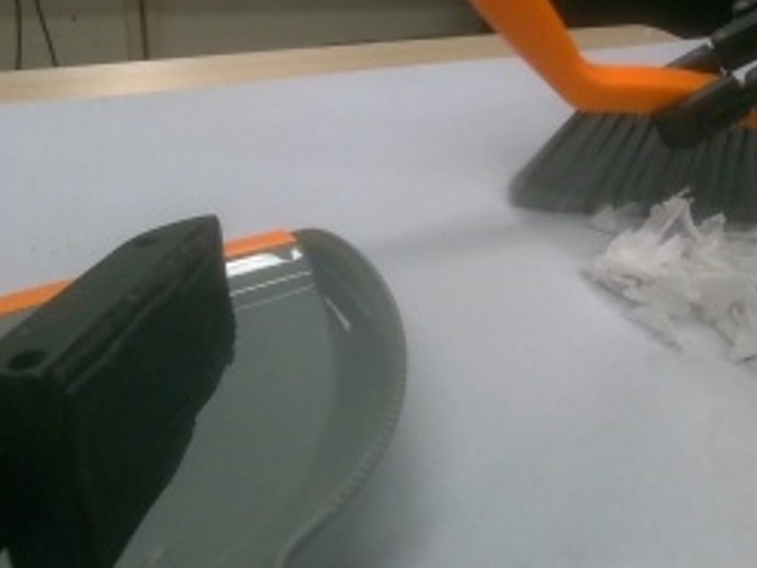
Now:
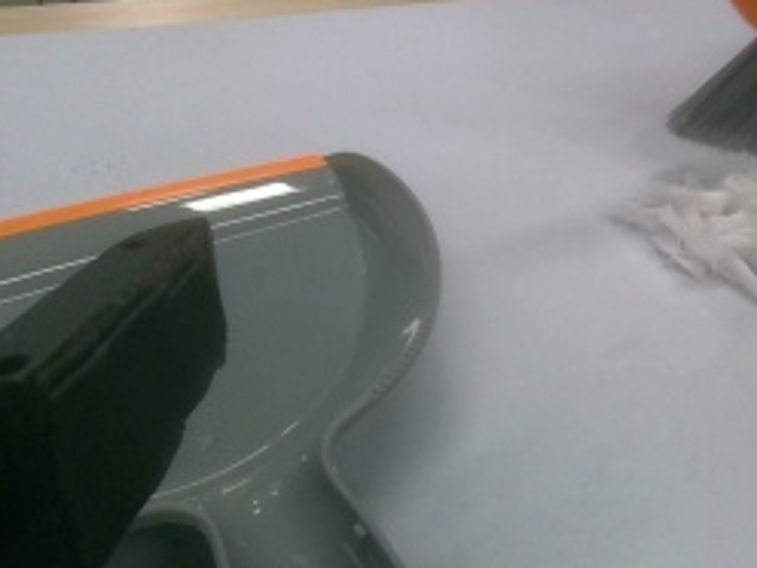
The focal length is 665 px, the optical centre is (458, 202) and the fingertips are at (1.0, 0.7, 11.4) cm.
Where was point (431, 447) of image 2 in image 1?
[396, 551]
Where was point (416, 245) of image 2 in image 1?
[383, 327]
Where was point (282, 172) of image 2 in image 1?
[252, 249]
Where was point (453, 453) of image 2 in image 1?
[422, 556]
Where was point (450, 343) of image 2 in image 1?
[416, 429]
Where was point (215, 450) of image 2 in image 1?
[165, 563]
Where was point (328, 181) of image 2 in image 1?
[296, 258]
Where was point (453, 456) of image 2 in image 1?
[422, 559]
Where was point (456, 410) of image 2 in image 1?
[422, 507]
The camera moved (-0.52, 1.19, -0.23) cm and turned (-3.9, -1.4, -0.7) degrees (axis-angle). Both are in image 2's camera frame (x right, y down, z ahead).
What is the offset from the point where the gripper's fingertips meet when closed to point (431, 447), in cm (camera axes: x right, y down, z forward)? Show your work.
Same point in image 1: (396, 551)
Lens distortion: small
Corrected for the turn = (396, 551) rotated by (3.9, 1.4, 0.7) degrees = (410, 494)
Shift in y = 494 − 447 = 47 px
Pixels from centre = 494 − 202 = 292 px
Depth = (focal length × move down − pixels from centre × move ahead) ÷ shift = (665 × 1.19 − 292 × (-0.23)) ÷ 47 = (791.35 − (-67.16)) ÷ 47 = 858.51 ÷ 47 = 18.3 cm
Right of the camera = (x − centre x) × depth ÷ focal length = (431 − 458) × 18.3 ÷ 665 = -0.7 cm
Down from the camera = (y − centre y) × depth ÷ focal length = (447 − 202) × 18.3 ÷ 665 = 6.7 cm
From the fingertips = (right, down, depth) − fingertips = (-0.7, 6.7, 18.3) − (1.0, 0.7, 11.4) = (-1.7, 6.0, 6.9) cm
Between the fingers? no
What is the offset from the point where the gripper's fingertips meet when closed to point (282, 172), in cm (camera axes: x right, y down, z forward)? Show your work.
Same point in image 1: (252, 249)
Lens distortion: small
Corrected for the turn = (252, 249) rotated by (3.9, 1.4, 0.7) degrees = (270, 201)
Shift in y = 201 − 172 = 29 px
Pixels from centre = 201 − 202 = -1 px
Depth = (focal length × move down − pixels from centre × move ahead) ÷ shift = (665 × 1.19 − (-1) × (-0.23)) ÷ 29 = (791.35 − 0.23) ÷ 29 = 791.12 ÷ 29 = 27.3 cm
Right of the camera = (x − centre x) × depth ÷ focal length = (282 − 458) × 27.3 ÷ 665 = -7.2 cm
Down from the camera = (y − centre y) × depth ÷ focal length = (172 − 202) × 27.3 ÷ 665 = -1.2 cm
From the fingertips = (right, down, depth) − fingertips = (-7.2, -1.2, 27.3) − (1.0, 0.7, 11.4) = (-8.2, -1.9, 15.9) cm
Between the fingers? no
